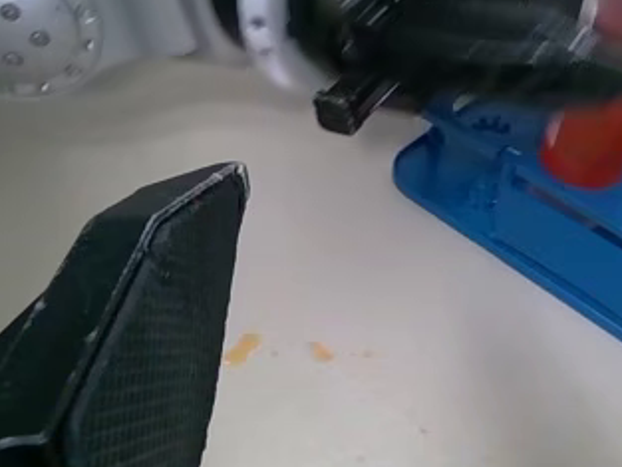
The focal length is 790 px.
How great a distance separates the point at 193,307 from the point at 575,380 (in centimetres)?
17.9

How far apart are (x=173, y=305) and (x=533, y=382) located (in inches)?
7.02

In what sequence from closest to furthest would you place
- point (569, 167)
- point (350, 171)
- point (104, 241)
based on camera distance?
point (104, 241)
point (569, 167)
point (350, 171)

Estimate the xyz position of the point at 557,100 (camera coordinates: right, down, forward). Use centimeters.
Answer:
(6.2, -3.3, 18.9)

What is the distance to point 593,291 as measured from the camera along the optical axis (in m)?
0.23

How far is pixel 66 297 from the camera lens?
71mm

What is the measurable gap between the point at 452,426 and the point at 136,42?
153mm

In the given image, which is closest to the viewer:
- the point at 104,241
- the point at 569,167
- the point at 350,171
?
the point at 104,241

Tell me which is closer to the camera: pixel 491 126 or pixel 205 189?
pixel 205 189

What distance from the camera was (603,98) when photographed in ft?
0.60

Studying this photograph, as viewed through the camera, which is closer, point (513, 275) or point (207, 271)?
point (207, 271)

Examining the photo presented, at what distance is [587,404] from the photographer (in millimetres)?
228

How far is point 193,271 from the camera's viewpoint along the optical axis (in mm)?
84

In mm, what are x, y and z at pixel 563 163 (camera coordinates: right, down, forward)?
(74, -20, 221)

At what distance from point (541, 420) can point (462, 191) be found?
0.274ft

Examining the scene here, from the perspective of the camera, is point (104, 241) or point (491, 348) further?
point (491, 348)

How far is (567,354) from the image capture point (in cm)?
23.9

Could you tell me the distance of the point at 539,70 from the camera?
0.602 feet

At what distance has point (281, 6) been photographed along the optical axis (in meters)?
0.21

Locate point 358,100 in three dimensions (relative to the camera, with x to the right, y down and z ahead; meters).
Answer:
(0.013, -0.036, 0.209)

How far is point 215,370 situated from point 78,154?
0.23 meters

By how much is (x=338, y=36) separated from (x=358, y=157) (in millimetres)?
97

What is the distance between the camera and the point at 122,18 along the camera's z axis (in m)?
0.25
